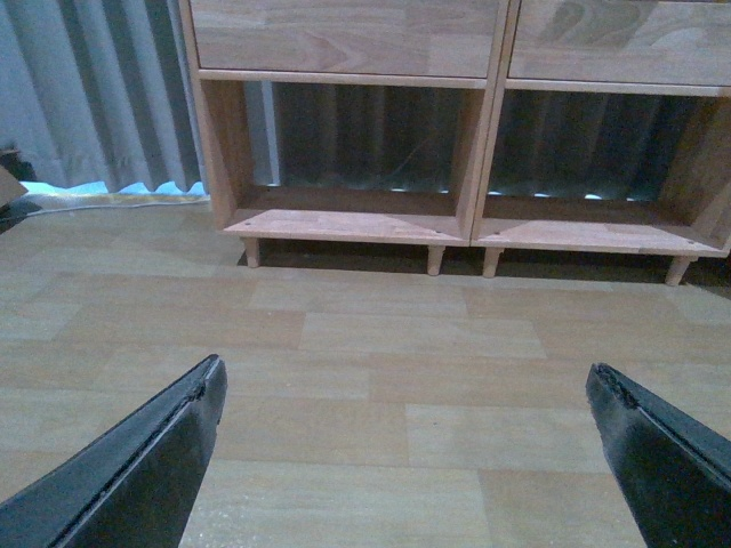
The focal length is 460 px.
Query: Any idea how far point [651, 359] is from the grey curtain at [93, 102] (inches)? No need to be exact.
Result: Approx. 63 in
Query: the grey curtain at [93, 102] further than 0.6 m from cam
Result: Yes
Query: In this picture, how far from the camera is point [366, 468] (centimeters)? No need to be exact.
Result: Approx. 67 cm
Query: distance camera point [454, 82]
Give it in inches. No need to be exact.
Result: Approx. 35 in
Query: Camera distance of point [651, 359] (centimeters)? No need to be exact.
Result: Approx. 88 cm
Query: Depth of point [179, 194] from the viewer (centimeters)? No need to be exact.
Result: Approx. 152 cm
